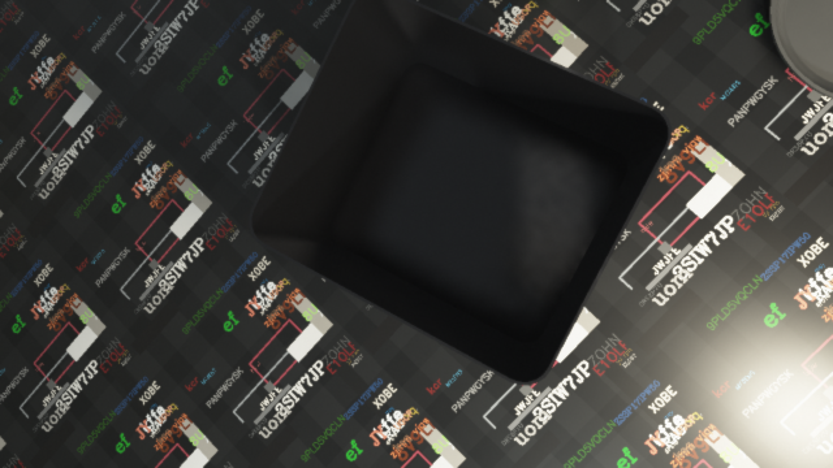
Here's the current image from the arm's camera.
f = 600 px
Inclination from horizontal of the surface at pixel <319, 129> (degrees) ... 90 deg
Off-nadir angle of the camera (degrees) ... 11 deg
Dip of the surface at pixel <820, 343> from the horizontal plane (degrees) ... 0 deg
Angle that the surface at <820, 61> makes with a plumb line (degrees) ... 90 deg
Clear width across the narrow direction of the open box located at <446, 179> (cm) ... 18 centimeters
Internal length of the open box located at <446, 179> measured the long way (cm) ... 21 centimeters
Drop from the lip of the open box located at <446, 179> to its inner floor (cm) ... 15 centimeters
